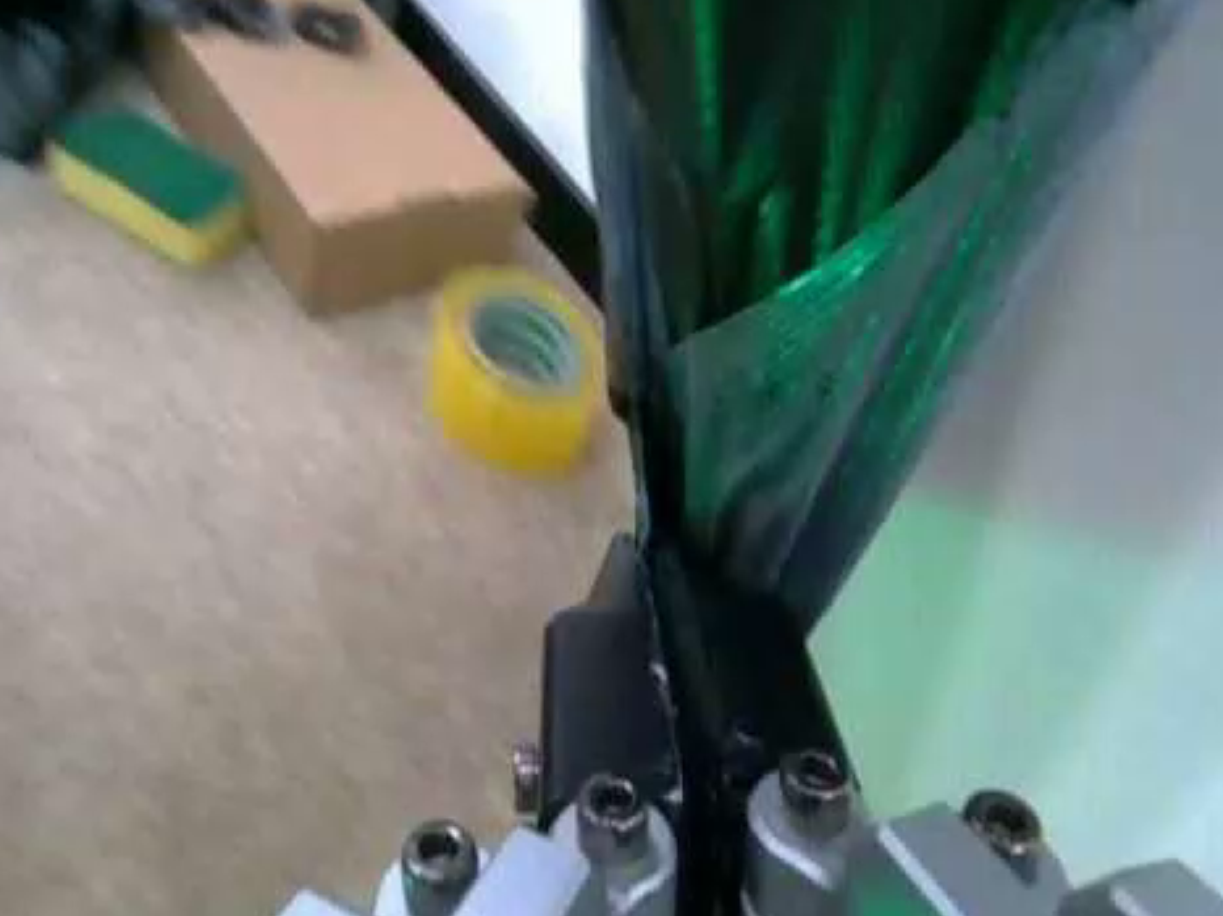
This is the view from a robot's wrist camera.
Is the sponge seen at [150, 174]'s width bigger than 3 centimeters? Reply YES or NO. YES
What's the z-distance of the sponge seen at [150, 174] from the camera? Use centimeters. Roughly 56.6 centimeters.
